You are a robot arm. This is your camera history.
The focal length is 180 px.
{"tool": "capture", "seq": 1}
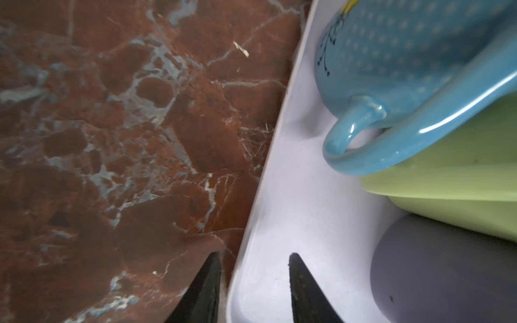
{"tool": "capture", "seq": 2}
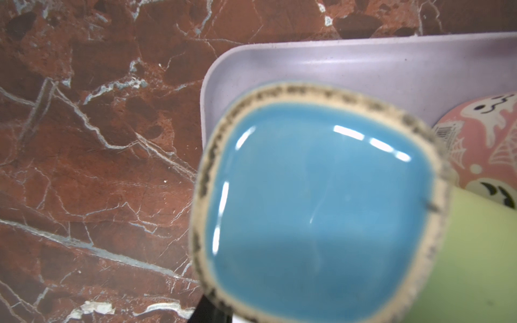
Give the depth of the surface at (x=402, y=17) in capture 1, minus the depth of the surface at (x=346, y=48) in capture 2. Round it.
-5cm
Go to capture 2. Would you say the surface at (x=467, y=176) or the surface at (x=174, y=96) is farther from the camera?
the surface at (x=174, y=96)
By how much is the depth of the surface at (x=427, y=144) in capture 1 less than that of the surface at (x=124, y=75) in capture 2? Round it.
8cm
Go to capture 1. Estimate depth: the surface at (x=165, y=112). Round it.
11cm
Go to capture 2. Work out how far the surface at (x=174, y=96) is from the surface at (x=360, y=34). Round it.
14cm
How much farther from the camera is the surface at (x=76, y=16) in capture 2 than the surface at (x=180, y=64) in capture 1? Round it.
3cm
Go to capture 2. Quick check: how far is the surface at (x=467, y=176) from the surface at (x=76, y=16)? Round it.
28cm
